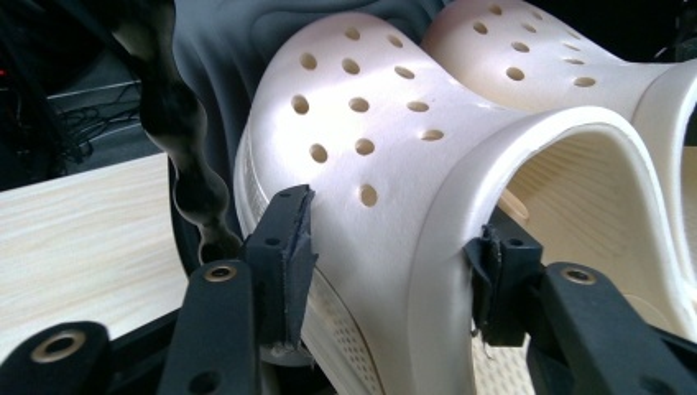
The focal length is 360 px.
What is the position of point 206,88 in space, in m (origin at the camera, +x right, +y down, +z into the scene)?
(-0.093, -0.071, 0.231)

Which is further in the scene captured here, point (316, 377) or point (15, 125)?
point (15, 125)

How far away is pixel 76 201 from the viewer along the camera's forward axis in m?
0.377

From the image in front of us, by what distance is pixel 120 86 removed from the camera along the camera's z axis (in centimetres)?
185.7

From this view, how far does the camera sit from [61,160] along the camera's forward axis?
53.78 inches

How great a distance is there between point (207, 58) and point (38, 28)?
160.8 cm

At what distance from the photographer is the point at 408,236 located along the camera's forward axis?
0.092 m

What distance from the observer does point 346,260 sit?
9.9 cm

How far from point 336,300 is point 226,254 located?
0.035 meters

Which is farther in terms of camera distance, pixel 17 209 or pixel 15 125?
pixel 15 125

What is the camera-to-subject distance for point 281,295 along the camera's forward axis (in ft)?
0.246

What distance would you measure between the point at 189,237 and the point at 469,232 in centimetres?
13.1

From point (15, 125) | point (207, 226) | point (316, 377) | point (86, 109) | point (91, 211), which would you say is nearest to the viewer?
point (207, 226)

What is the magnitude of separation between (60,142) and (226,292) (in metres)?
1.743

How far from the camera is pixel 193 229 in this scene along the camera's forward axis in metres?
0.164

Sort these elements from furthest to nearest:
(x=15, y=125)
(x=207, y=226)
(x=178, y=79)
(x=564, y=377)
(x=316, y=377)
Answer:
1. (x=15, y=125)
2. (x=316, y=377)
3. (x=207, y=226)
4. (x=178, y=79)
5. (x=564, y=377)

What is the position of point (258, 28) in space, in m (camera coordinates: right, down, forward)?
(-0.061, -0.115, 0.243)

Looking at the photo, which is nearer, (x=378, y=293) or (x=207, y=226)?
(x=378, y=293)

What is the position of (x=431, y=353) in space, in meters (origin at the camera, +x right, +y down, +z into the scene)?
(0.019, 0.035, 0.080)

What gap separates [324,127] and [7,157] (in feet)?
4.967

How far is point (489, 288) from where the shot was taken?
0.250ft

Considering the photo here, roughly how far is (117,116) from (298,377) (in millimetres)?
1974

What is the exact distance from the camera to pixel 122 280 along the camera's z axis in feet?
0.983
